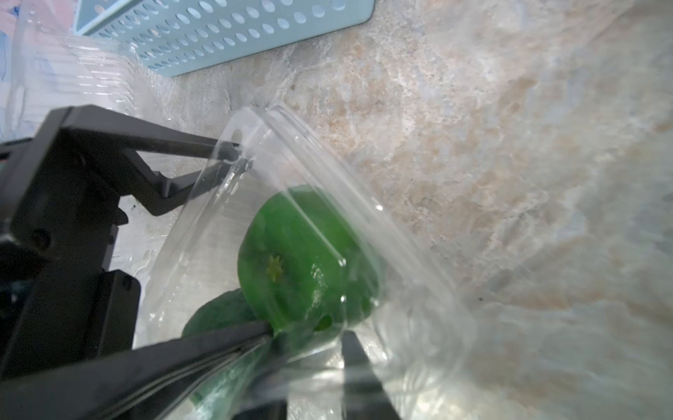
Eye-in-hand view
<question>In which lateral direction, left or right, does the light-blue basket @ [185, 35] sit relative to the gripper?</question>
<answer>left</answer>
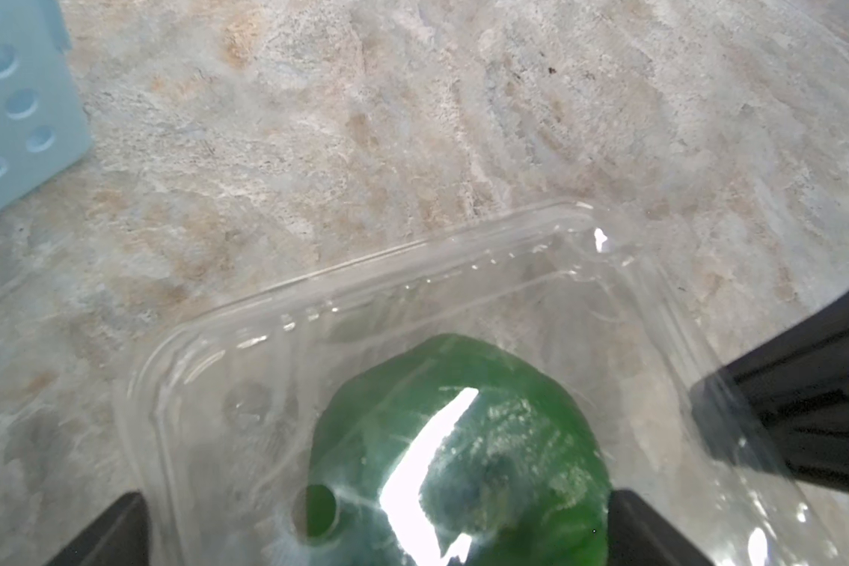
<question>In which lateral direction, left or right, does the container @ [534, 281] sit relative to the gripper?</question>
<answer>right</answer>
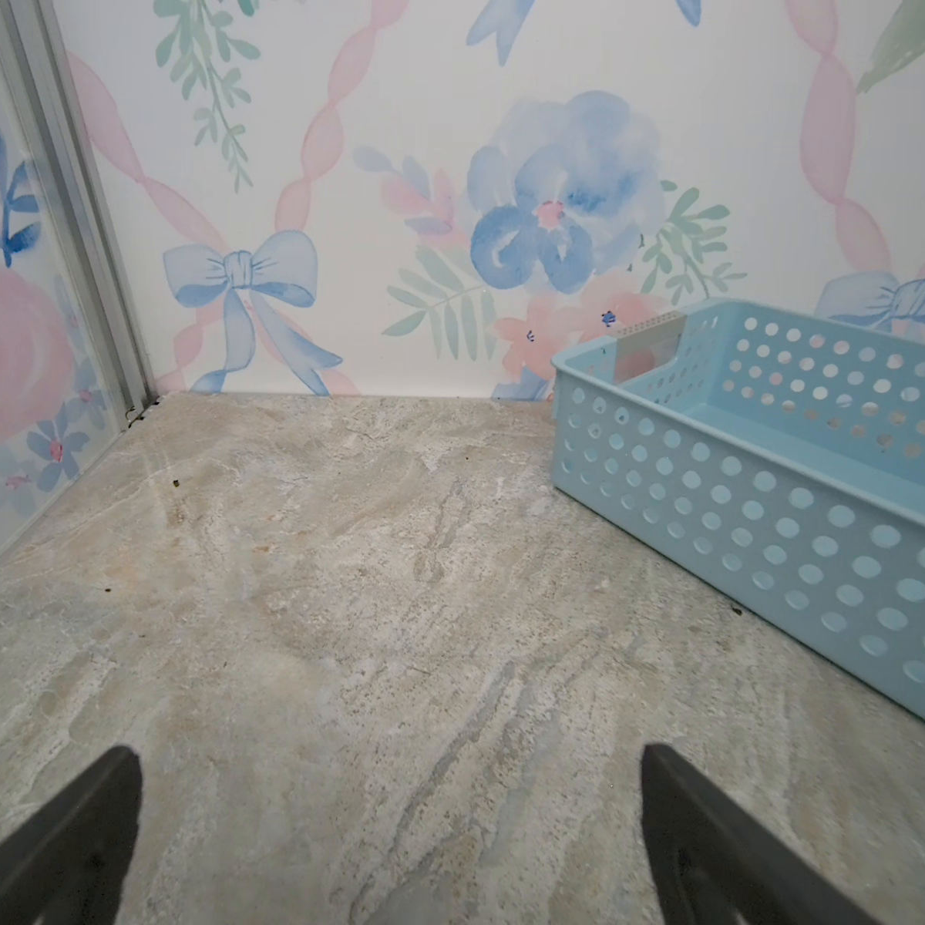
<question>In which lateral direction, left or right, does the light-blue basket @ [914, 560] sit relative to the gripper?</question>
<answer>right</answer>
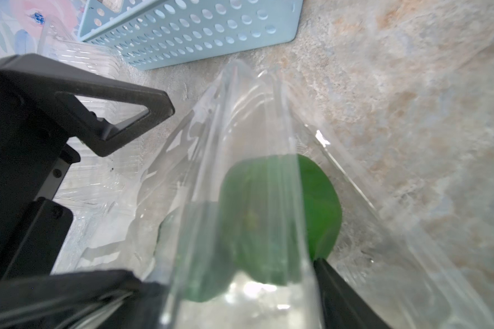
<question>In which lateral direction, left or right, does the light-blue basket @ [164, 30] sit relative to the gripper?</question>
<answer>left</answer>
